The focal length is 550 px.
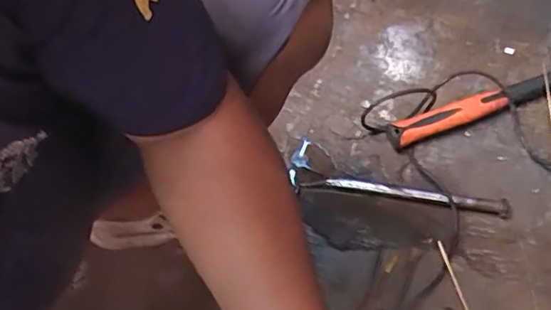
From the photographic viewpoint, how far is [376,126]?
34.22 inches

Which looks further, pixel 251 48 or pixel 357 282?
pixel 357 282

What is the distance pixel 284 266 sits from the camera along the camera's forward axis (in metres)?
0.371

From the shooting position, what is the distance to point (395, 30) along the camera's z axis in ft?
3.088

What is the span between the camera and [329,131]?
34.91 inches

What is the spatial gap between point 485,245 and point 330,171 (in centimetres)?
24.8

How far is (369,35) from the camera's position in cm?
93.9

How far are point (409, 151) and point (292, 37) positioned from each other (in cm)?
49.0

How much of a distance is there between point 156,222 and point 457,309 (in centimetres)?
42.4

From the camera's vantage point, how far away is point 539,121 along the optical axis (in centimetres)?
87.3

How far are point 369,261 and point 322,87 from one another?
304mm

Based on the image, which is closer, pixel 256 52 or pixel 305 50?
pixel 256 52

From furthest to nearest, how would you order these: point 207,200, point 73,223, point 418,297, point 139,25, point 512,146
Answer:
point 512,146
point 418,297
point 73,223
point 207,200
point 139,25

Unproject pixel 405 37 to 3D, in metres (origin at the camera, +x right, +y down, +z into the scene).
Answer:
(0.220, -0.199, 0.931)

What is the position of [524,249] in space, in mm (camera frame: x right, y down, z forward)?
(358, 136, 792)

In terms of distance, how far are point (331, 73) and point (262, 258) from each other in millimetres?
599

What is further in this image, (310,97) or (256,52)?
(310,97)

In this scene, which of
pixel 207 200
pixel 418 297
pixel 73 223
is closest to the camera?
pixel 207 200

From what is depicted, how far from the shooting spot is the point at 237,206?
370 mm

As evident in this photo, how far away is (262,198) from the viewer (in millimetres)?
369

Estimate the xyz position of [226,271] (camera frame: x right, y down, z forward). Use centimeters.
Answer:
(-3.4, 8.1, 38.2)

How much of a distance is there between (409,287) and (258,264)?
1.423 ft

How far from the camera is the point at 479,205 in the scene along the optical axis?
80.9cm
